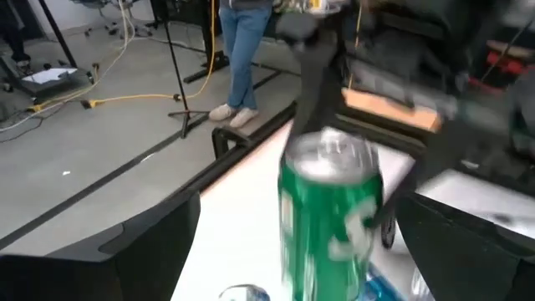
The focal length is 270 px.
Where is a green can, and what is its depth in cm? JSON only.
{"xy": [329, 176], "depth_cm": 14.0}
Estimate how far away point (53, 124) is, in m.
2.110
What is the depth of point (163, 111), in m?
2.204
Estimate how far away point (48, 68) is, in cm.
267.3
